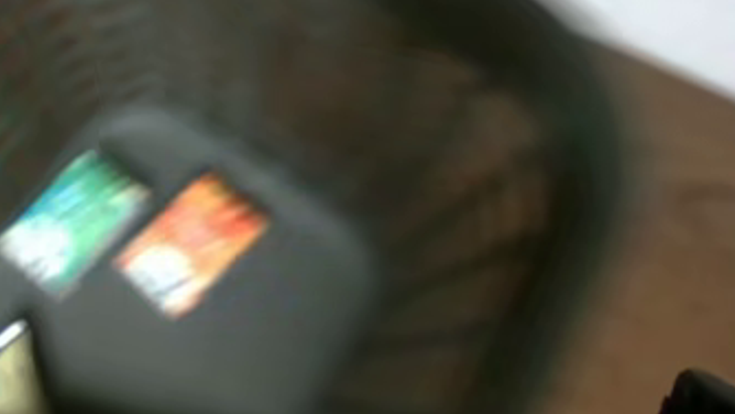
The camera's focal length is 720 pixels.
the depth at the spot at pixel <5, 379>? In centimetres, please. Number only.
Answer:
41
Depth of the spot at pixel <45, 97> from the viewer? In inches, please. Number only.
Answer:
15
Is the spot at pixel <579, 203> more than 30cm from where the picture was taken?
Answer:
no
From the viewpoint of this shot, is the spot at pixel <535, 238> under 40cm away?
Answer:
yes
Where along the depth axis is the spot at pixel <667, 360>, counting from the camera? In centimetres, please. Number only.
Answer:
52
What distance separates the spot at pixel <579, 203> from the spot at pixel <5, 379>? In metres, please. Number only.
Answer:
0.34
